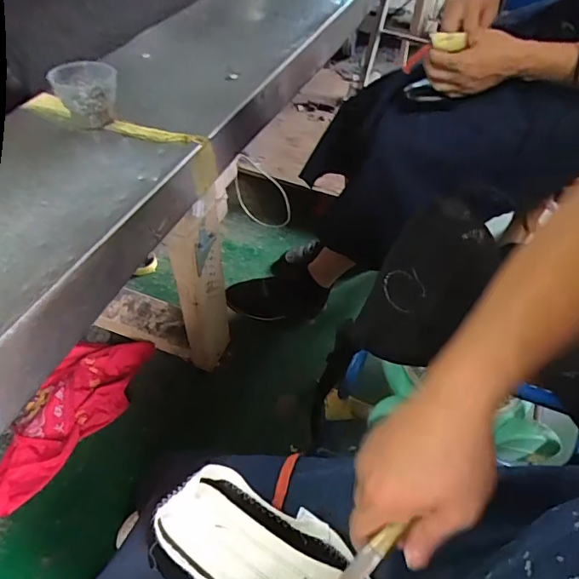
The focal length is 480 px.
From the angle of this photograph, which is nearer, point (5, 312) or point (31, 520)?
point (5, 312)

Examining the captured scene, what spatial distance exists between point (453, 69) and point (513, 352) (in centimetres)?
62.3

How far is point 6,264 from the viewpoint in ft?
1.258

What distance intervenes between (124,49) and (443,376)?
726mm

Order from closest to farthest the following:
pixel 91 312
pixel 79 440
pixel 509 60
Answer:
pixel 91 312
pixel 509 60
pixel 79 440

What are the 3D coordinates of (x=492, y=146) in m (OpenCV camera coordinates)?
(0.340, -0.239, 0.807)

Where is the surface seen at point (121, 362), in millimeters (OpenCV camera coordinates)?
(-374, 162, 1072)

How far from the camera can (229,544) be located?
365 millimetres

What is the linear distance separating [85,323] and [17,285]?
2.27 inches

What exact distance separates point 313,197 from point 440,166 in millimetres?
564

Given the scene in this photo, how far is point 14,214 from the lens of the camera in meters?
0.423

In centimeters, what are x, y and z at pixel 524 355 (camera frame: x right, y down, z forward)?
(14.7, 4.1, 30.2)

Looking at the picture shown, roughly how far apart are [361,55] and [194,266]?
1.852m

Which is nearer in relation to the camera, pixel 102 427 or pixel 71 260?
pixel 71 260

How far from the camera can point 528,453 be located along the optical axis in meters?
0.676

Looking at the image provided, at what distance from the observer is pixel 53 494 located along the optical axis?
3.064 ft

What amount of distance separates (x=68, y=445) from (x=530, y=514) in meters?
0.907

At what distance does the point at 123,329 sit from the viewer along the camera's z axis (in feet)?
3.654

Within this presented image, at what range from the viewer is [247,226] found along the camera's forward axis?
1.447m

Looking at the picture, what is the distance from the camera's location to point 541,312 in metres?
0.301

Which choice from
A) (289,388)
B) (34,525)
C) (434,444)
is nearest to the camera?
(434,444)

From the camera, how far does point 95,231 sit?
0.409 metres
